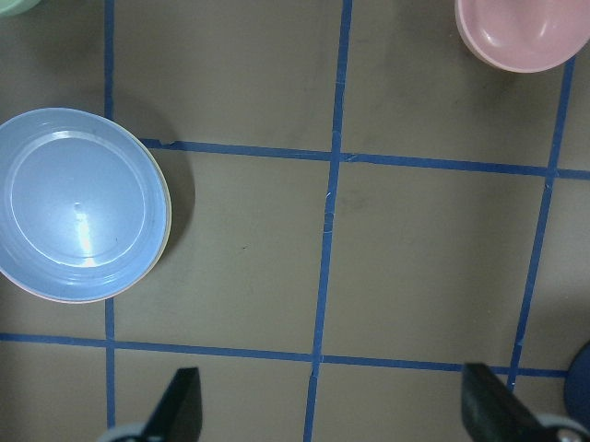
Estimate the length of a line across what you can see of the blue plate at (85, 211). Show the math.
Physical size ≈ 20.0 cm
Edges: (85, 112), (85, 301)
Size in pixels = 301 - 112 = 189 px
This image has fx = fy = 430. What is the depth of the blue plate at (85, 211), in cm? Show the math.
Depth = focal length × physical size / size in pixels = 430 × 20.0 / 189 = 45.5 cm
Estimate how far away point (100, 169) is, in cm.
46.2
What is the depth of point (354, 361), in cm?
51.5
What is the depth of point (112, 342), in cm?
51.4
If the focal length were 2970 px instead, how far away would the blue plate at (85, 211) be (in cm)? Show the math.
Depth = focal length × physical size / size in pixels = 2970 × 20.0 / 189 = 314.3 cm
